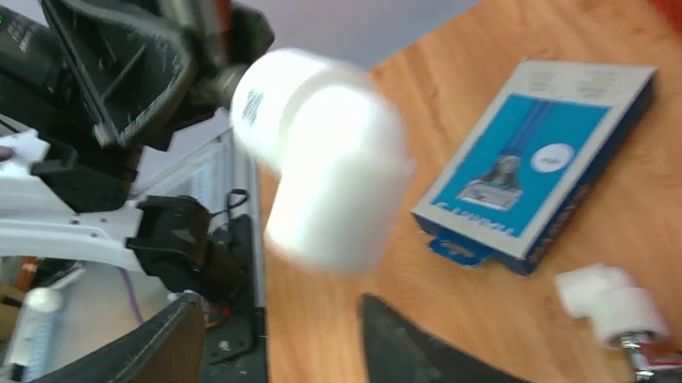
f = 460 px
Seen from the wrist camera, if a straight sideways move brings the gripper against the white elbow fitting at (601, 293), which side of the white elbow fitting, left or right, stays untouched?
right
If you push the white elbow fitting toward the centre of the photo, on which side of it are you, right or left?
right
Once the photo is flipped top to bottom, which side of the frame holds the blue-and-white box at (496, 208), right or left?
right
